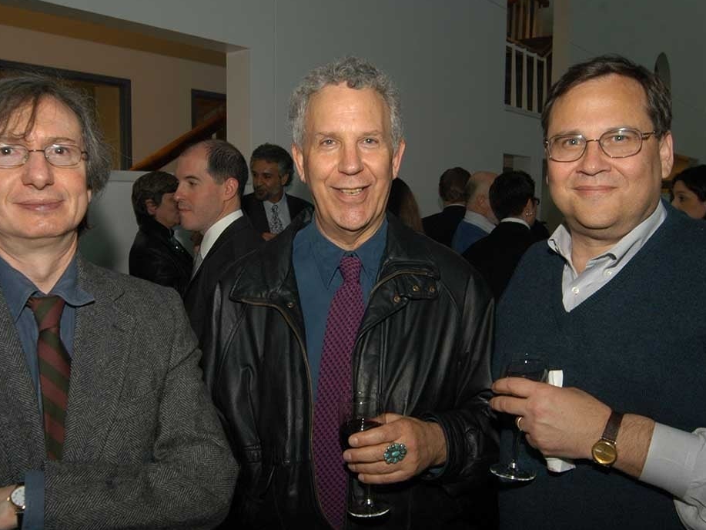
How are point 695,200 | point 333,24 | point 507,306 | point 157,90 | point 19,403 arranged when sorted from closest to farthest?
point 19,403 < point 507,306 < point 695,200 < point 333,24 < point 157,90

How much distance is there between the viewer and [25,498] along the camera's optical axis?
1328 millimetres

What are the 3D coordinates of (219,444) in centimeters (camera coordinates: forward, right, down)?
(159, -33, 45)

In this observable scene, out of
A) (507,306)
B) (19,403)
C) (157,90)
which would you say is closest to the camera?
(19,403)

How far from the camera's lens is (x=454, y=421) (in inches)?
68.5

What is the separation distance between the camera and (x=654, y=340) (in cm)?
154

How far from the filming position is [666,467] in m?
1.41

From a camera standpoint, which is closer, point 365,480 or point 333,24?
point 365,480

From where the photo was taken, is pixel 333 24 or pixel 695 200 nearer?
pixel 695 200

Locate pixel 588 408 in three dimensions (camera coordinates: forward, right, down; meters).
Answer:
(1.48, 0.54, 0.33)

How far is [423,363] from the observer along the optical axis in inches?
71.3

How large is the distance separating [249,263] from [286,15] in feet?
15.2

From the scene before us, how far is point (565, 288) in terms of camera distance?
1.78m

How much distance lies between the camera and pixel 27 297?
155 centimetres

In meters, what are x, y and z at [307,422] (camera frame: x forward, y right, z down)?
(1.77, -0.12, 0.43)

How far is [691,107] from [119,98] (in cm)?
1325

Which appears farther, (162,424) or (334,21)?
(334,21)

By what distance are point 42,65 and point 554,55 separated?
7904 mm

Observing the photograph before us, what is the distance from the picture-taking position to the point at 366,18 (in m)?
6.97

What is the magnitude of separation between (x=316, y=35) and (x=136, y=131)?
3.55m

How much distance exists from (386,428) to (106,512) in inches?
25.6

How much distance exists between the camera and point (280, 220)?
5.61m

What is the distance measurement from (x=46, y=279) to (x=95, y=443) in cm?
43
